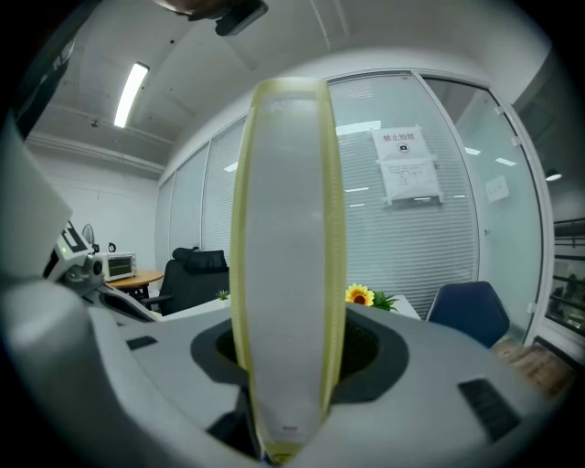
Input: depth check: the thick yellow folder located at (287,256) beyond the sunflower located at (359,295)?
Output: no
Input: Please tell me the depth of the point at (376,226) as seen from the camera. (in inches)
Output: 27.0
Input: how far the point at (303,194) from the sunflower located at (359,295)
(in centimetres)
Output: 39.8
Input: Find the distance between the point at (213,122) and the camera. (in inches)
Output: 56.5
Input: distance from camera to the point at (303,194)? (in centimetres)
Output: 6.4
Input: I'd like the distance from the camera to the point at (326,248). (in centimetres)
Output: 6.2
